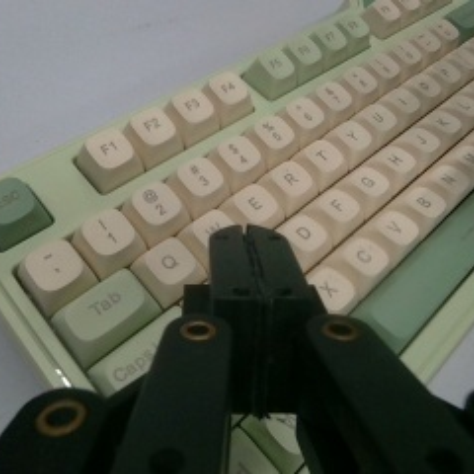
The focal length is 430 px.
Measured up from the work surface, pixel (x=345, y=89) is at 3.4 cm.
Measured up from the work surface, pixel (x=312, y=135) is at 3.1 cm.
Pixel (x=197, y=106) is 3.8 cm above the work surface.
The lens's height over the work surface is 14.6 cm.
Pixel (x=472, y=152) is 2.9 cm above the work surface.
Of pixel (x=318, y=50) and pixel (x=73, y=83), pixel (x=73, y=83) is lower.
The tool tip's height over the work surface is 4.9 cm.
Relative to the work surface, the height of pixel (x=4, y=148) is 0.0 cm.
